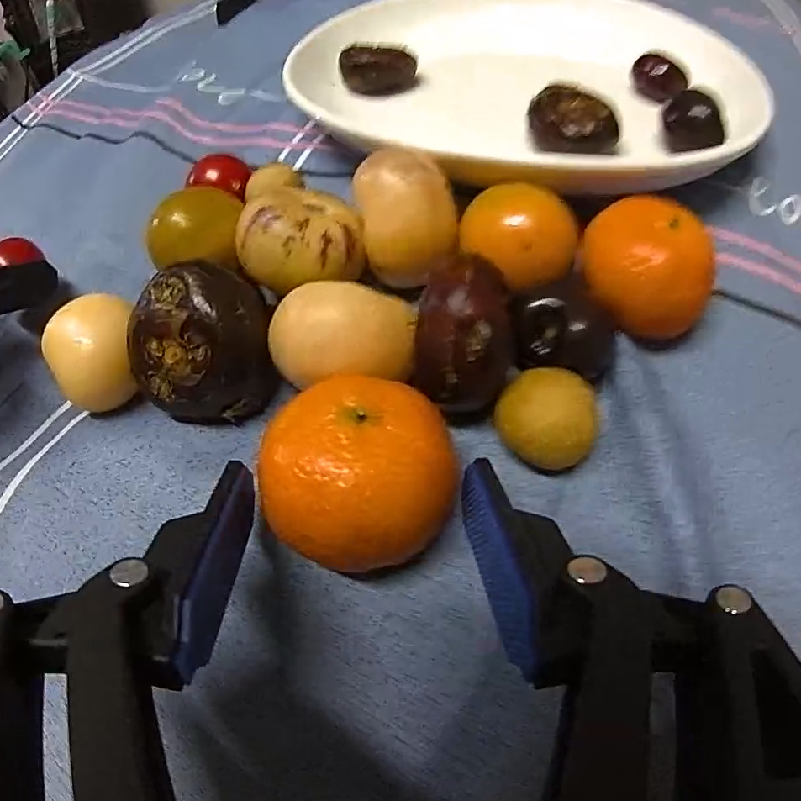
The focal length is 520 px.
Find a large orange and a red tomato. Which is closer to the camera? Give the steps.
Large orange: at (355, 469), depth ≈ 9.9 cm
Red tomato: at (14, 249), depth ≈ 18.2 cm
Compare the depths: 9.9 < 18.2
Answer: large orange
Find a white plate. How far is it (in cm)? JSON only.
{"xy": [491, 44], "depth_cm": 28.3}
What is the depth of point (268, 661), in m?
0.105
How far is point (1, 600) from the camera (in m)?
0.062
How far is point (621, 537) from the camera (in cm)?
10.8
